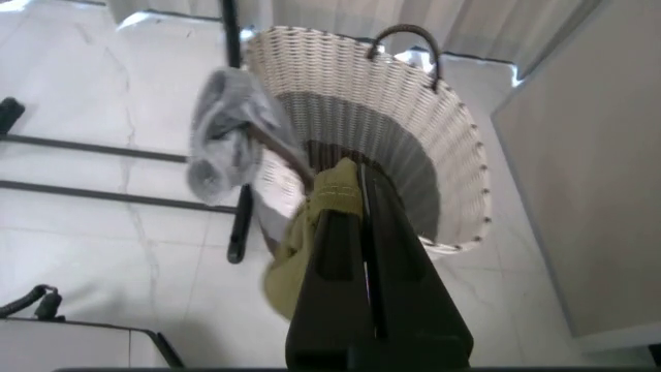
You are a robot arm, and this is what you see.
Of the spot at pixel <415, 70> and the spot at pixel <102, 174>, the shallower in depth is the spot at pixel <415, 70>.
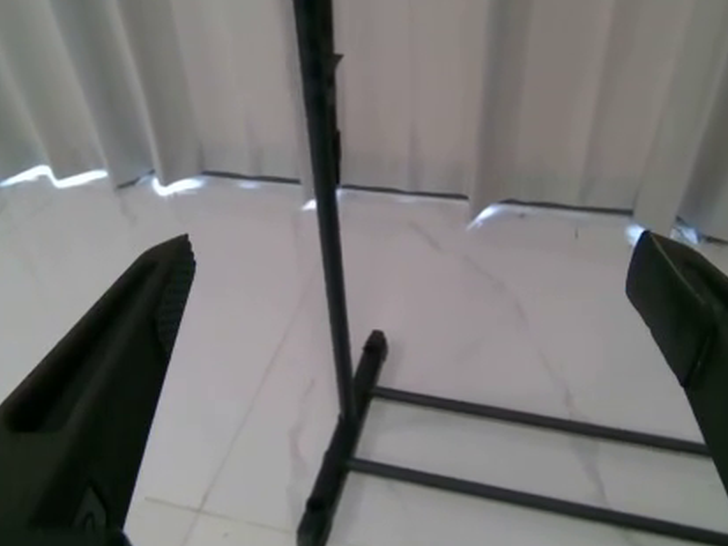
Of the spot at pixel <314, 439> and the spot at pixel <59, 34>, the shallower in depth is the spot at pixel <314, 439>.
